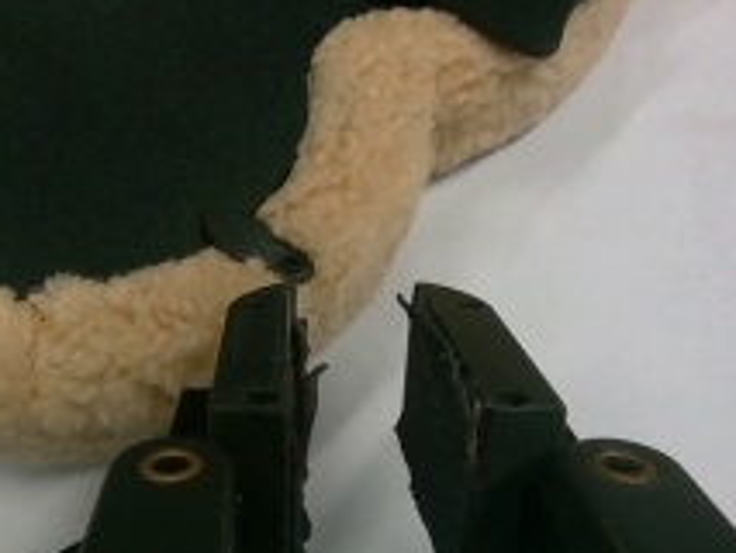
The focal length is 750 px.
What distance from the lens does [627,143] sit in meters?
0.178

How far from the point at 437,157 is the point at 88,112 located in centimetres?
6.9

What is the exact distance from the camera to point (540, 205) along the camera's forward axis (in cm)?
16.6

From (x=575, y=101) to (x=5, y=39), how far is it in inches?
4.96

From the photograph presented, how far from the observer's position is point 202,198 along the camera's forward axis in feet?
0.415

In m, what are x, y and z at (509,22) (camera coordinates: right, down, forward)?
(0.026, -0.047, 0.146)

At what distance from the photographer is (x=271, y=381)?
7.6 cm

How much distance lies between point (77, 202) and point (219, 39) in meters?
0.046

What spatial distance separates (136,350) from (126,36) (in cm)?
7.1

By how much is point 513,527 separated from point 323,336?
0.052 metres

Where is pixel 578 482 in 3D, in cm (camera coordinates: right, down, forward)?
(1.9, 1.9, 7.1)

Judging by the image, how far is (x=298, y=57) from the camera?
0.147 m

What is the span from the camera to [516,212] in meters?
0.165

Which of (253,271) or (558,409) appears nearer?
(558,409)

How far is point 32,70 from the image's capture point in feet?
0.457

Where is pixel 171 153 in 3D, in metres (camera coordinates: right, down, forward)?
(-0.035, -0.022, 0.131)

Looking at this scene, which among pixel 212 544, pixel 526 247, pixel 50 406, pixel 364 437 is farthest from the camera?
pixel 526 247

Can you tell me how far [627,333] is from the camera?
15.1cm

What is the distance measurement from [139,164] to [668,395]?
0.344 ft

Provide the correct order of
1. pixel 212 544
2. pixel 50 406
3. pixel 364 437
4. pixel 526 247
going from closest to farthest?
pixel 212 544
pixel 50 406
pixel 364 437
pixel 526 247

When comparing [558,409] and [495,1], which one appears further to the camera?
[495,1]

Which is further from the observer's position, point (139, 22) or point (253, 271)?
point (139, 22)

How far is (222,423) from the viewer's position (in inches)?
2.86
